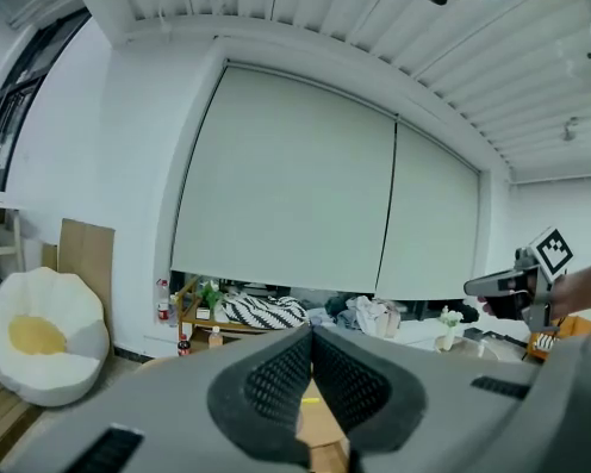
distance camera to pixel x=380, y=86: 136.3 cm
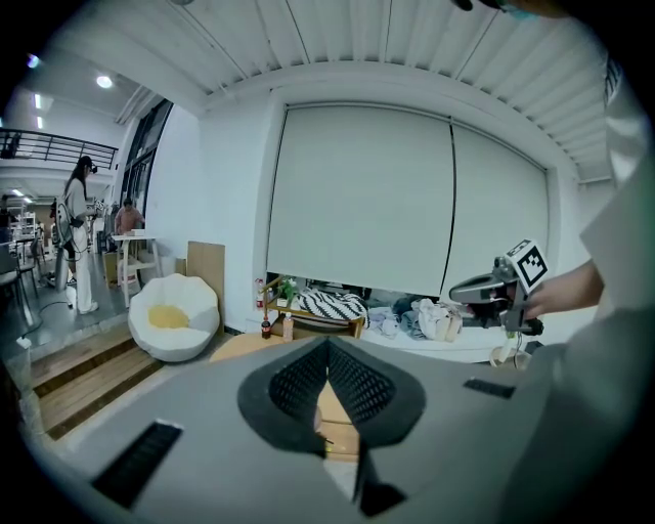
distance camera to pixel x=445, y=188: 121.2 cm
